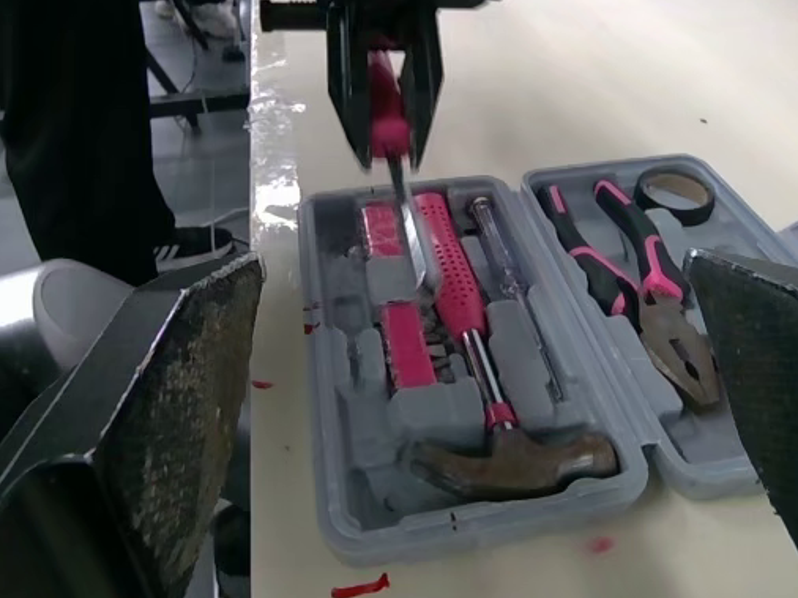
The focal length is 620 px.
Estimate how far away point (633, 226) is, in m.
0.323
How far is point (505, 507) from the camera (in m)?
0.213
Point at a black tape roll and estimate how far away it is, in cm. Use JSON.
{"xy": [660, 185], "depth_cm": 35.6}
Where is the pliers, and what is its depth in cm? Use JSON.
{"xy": [653, 305], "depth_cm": 28.2}
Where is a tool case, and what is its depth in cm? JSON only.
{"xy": [382, 513], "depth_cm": 21.6}
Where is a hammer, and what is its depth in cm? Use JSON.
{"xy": [519, 469], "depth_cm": 22.2}
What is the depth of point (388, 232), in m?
0.325
